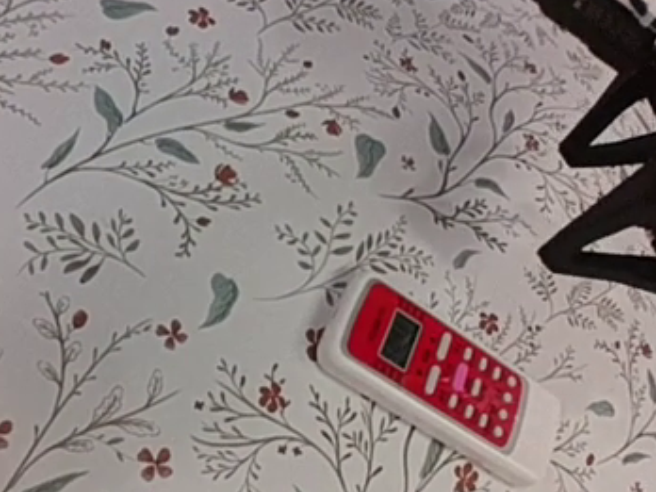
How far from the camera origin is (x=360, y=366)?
0.28m

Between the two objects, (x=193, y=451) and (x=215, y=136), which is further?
(x=215, y=136)

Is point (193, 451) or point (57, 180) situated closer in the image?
point (193, 451)

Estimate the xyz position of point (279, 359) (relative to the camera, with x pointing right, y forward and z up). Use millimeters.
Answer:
(-21, 275, -49)

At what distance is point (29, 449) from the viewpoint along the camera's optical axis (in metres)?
0.21

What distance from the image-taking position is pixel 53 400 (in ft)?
0.73

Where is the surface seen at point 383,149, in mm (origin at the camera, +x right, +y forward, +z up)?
(32, 367, 55)

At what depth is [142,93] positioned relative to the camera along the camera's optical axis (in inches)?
12.13

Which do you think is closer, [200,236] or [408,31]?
[200,236]

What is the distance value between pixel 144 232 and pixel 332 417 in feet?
0.38

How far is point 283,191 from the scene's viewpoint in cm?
31.9

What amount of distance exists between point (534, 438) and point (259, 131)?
21.0 cm

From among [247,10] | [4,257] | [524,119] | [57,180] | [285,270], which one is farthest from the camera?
[524,119]

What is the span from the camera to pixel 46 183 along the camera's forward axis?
0.859 feet

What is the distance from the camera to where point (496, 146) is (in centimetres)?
42.0

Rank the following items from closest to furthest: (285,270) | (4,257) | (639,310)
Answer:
(4,257) → (285,270) → (639,310)

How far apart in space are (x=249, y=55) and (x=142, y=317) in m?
0.17

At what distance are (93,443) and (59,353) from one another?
38mm

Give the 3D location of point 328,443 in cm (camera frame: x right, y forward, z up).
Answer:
(0.1, 26.7, -8.5)

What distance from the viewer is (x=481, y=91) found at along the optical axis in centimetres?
44.2

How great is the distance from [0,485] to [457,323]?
0.757ft

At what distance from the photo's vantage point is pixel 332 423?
27.2cm

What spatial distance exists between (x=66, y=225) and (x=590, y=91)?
1.494 feet
